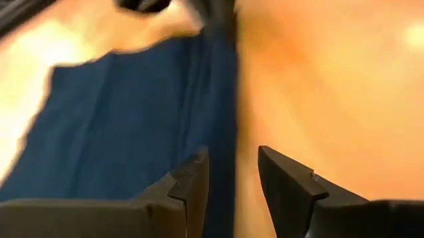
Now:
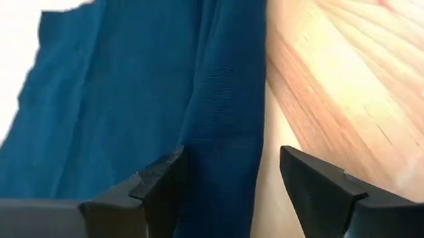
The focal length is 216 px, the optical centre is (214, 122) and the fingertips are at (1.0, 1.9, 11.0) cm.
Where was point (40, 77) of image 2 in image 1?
[48, 120]
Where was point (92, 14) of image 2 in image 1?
[99, 70]
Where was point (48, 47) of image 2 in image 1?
[57, 95]
